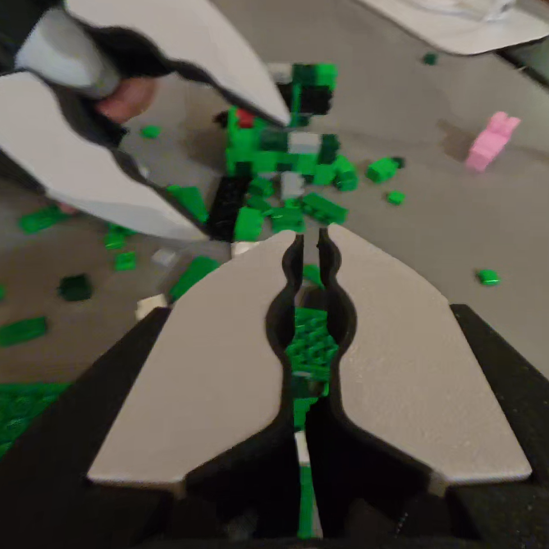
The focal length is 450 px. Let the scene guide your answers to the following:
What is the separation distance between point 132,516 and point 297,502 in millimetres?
104

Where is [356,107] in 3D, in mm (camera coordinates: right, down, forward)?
(63, -125, 329)

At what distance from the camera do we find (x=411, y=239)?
0.243 metres

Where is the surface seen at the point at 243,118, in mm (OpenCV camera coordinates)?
(-16, -90, 258)

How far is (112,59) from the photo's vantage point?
0.189 meters

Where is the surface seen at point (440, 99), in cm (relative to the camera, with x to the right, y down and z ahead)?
(13.4, -14.0, 34.6)

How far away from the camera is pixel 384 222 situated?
0.250 metres

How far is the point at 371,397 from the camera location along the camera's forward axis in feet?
0.245

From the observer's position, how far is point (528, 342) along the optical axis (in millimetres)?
203

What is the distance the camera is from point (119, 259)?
0.217 m

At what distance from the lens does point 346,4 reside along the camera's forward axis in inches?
18.03

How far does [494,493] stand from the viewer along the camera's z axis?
2.36 inches

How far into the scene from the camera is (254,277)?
0.105m
